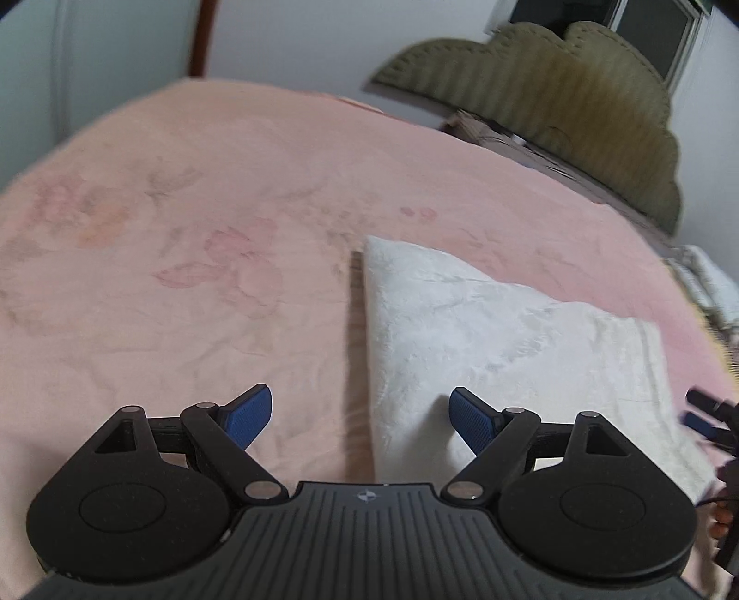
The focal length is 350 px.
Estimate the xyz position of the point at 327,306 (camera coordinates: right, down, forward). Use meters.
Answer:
(-0.025, -0.006, 0.221)

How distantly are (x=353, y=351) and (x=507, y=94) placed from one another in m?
1.470

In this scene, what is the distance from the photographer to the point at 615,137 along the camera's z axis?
1.199 m

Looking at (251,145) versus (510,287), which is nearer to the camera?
(510,287)

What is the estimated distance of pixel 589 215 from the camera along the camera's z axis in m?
0.643

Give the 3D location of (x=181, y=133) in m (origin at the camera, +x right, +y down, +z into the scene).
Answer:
(-0.214, -0.211, 0.316)

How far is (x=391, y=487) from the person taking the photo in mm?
65

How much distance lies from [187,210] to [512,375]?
0.846 ft

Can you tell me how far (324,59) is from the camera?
1.097 metres

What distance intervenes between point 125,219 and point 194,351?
13.4 centimetres

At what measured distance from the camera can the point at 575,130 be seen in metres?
1.217

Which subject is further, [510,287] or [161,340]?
[510,287]

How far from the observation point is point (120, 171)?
0.237 m

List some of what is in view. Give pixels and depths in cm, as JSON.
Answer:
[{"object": "folded white pants", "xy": [490, 342], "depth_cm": 19.9}, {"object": "pink bedspread", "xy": [194, 259], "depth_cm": 20.6}, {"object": "olive headboard", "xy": [554, 97], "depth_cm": 112.2}]

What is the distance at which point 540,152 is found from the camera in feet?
4.261

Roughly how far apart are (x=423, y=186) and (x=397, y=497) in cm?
42.2

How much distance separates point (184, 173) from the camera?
266 mm

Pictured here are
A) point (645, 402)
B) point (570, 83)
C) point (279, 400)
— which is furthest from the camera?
point (570, 83)
